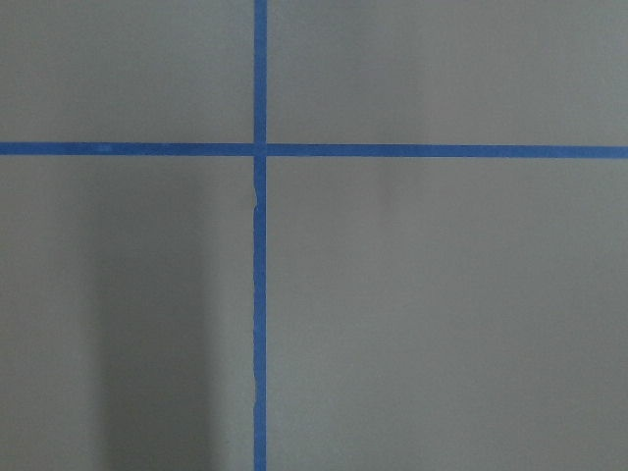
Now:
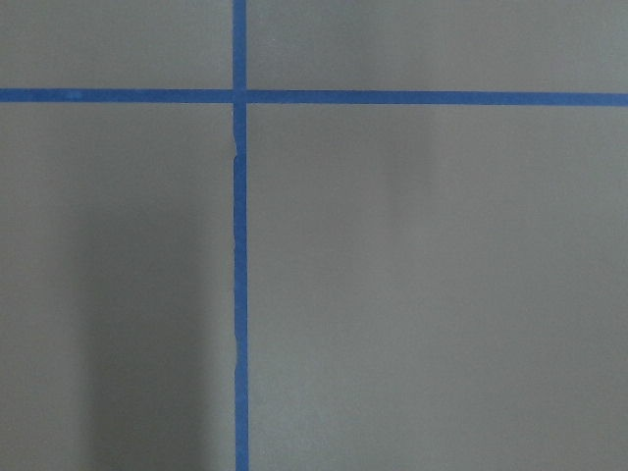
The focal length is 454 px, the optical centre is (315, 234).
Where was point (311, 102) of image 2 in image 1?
[327, 155]
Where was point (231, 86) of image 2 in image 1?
[252, 141]
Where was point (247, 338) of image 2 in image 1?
[265, 377]
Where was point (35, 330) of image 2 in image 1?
[65, 369]
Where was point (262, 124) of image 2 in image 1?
[280, 176]
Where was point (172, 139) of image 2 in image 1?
[196, 190]
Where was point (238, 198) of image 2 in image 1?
[258, 245]
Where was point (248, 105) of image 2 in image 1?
[268, 157]
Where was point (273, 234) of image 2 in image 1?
[290, 279]
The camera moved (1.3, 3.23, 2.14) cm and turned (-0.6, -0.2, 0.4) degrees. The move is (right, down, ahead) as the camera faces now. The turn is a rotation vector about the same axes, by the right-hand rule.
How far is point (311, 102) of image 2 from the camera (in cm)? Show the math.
In image 1: (327, 155)
Lens distortion: small
Without the rotation = (327, 155) rotated by (0.6, 0.2, -0.4) degrees = (328, 150)
Shift in y = 150 - 102 = 48 px
Pixels from centre = 150 - 234 = -84 px
Depth = (focal length × move down - pixels from centre × move ahead) / shift = (454 × 3.23 - (-84) × 2.14) / 48 = (1466.42 - (-179.76)) / 48 = 1646.18 / 48 = 34.3 cm
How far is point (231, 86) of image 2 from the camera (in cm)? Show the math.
In image 1: (252, 141)
Lens distortion: small
Without the rotation = (252, 141) rotated by (0.6, 0.2, -0.4) degrees = (253, 137)
Shift in y = 137 - 86 = 51 px
Pixels from centre = 137 - 234 = -97 px
Depth = (focal length × move down - pixels from centre × move ahead) / shift = (454 × 3.23 - (-97) × 2.14) / 51 = (1466.42 - (-207.58)) / 51 = 1674 / 51 = 32.8 cm
